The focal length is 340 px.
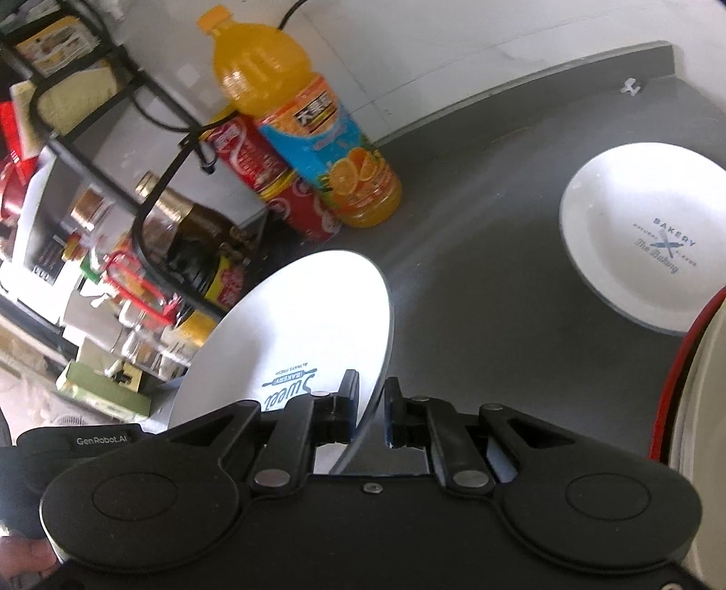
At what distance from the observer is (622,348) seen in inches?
7.03

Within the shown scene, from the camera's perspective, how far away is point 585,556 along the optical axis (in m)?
0.032

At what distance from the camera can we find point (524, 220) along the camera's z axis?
272 mm

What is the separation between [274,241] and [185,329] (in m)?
0.158

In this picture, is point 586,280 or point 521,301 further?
point 521,301

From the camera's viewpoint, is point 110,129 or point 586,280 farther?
point 110,129

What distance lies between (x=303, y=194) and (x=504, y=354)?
0.269 m

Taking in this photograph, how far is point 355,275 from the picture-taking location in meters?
0.188

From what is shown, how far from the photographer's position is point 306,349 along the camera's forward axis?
0.673 ft

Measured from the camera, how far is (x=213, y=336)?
0.794 ft

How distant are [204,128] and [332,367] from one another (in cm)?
28.3

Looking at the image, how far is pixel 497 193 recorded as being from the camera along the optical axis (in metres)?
0.304

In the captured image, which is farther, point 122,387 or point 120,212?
point 122,387

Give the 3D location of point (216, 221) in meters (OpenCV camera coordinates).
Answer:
(-0.186, -0.095, 0.364)

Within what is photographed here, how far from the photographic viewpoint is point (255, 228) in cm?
43.5

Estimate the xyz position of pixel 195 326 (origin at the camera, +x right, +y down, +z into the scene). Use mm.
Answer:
(-177, 25, 305)

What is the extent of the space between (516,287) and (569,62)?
0.298 metres

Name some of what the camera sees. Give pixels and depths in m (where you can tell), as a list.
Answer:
- cola can [254,159]: 0.325 m
- orange juice bottle [308,122]: 0.268 m
- red-rimmed dish [681,386]
- smaller Bakery plate [644,245]: 0.193 m
